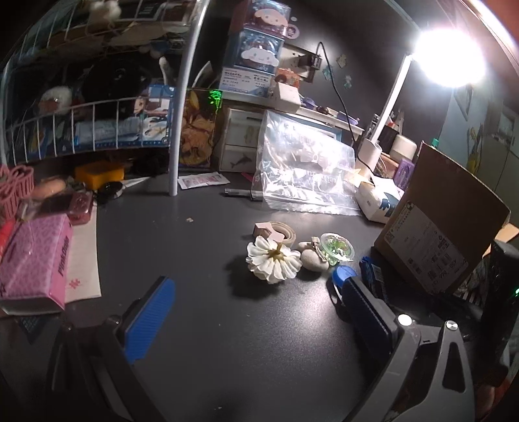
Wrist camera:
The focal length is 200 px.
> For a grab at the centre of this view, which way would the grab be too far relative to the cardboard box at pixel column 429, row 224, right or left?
Left
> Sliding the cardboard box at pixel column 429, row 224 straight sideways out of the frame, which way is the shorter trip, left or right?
Right
